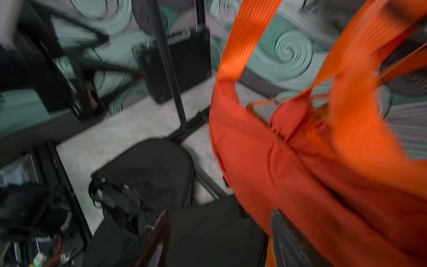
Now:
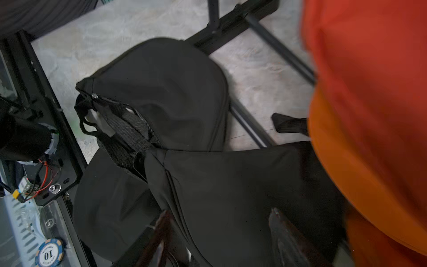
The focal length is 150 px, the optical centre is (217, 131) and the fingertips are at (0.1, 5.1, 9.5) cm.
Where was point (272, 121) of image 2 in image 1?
[224, 181]
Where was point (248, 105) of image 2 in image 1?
[209, 172]
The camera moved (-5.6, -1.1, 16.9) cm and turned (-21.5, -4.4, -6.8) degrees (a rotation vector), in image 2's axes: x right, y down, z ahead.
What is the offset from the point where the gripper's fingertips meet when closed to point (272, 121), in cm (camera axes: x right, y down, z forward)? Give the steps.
Match in image 1: (224, 181)
Lens distortion: small
Corrected for the turn = (224, 181) rotated by (21.5, 4.4, 6.8) degrees = (233, 124)
Disparity in x = 233 − 272 = -39 px
Pixels from centre = 233 − 217 = 16 px
Depth = (focal length × move right − pixels from centre × move ahead) / disparity = (150 × (-5.6) − 16 × 16.9) / (-39) = (-840 − 270.4) / (-39) = -1110.4 / (-39) = 28.5 cm
Right of the camera = (x − centre x) × depth / focal length = (272 − 217) × 28.5 / 150 = 10.4 cm
Down from the camera = (y − centre y) × depth / focal length = (121 − 131) × 28.5 / 150 = -1.9 cm
From the fingertips = (right, down, depth) − fingertips = (10.4, -1.9, 28.5) − (0.1, 5.1, 9.5) = (10.3, -7.0, 19.0) cm
Would the fingertips close on that exact spot? no
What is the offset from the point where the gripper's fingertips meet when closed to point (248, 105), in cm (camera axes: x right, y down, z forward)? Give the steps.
Match in image 1: (209, 172)
Lens distortion: small
Corrected for the turn = (209, 172) rotated by (21.5, 4.4, 6.8) degrees = (219, 114)
Disparity in x = 219 − 248 = -29 px
Pixels from centre = 219 − 217 = 2 px
Depth = (focal length × move right − pixels from centre × move ahead) / disparity = (150 × (-5.6) − 2 × 16.9) / (-29) = (-840 − 33.8) / (-29) = -873.8 / (-29) = 30.1 cm
Right of the camera ≈ 6.2 cm
Down from the camera ≈ -5.0 cm
From the fingertips = (right, down, depth) − fingertips = (6.2, -5.0, 30.1) − (0.1, 5.1, 9.5) = (6.1, -10.1, 20.6) cm
Would the fingertips close on that exact spot? no
